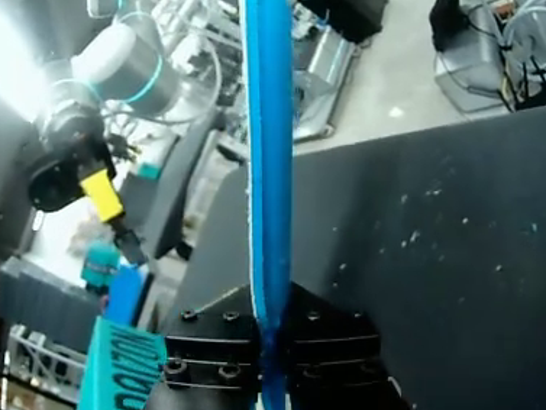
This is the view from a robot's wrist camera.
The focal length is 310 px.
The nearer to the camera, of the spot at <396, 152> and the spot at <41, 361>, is the spot at <396, 152>.
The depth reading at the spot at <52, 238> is 372.2 centimeters.
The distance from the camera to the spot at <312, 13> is 192.4 centimeters.
